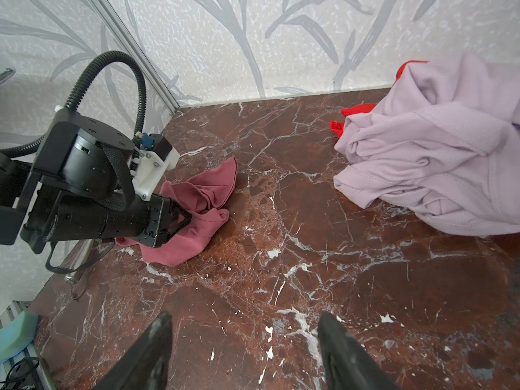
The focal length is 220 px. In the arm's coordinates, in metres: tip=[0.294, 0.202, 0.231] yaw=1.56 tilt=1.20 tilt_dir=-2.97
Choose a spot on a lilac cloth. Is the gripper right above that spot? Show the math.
Lilac cloth: at (439, 155)
Spot straight below the gripper: (321, 364)
Offset right in the image ≈ 0.162 m
Offset up in the image ≈ 0.142 m
Image right, in the arm's axes = (cos(yaw), sin(yaw)) = (cos(1.56), sin(1.56)) = (0.011, 1.000)
Image up, in the arm's axes = (-sin(yaw), cos(yaw)) = (-1.000, 0.011)
Move = offset right × image right + offset up × image up = 0.162 × (0.011, 1.000) + 0.142 × (-1.000, 0.011) = (-0.140, 0.164) m
New position = tip + move = (0.294, 0.202) + (-0.140, 0.164) = (0.154, 0.366) m
Length of the move = √((-0.140)² + 0.164²) = 0.216 m
Lined up (within 0.02 m)? 0.216 ≥ 0.02, so no
